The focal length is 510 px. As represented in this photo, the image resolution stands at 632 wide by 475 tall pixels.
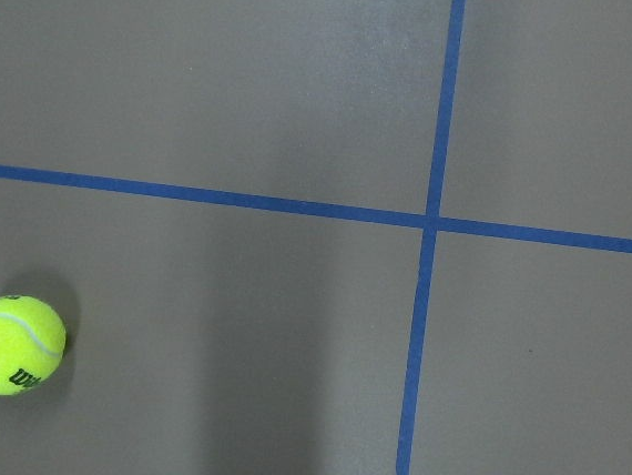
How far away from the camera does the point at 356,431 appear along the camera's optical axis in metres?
0.374

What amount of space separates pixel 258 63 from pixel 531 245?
24.7cm

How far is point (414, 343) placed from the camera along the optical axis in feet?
1.227

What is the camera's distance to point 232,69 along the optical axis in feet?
1.306

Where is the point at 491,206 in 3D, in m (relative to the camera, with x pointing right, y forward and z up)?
(0.129, 0.374, 0.022)

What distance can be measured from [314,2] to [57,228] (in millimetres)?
265

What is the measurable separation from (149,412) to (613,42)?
442 millimetres

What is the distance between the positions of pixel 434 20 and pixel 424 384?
0.892 ft

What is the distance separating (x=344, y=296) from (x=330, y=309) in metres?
0.013

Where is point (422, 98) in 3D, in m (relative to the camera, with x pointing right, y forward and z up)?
(0.080, 0.383, 0.104)

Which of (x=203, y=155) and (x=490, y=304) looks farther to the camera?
(x=203, y=155)

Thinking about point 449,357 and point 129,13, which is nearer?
point 449,357

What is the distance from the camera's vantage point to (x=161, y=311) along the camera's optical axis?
0.392m

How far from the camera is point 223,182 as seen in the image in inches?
15.50

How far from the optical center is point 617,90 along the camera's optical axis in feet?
1.218

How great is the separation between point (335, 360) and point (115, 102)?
26.2 cm

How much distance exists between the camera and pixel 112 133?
40.4 cm

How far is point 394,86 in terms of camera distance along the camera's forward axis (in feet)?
1.267

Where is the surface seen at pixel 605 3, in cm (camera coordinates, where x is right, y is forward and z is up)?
(21.5, 37.5, 17.3)

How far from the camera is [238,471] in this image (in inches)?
14.94
